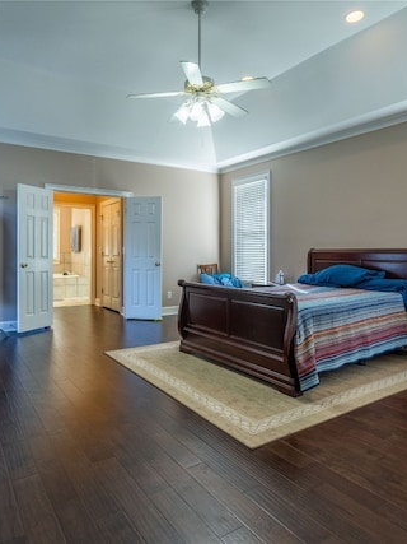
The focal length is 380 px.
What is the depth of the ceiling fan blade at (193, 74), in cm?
330.7
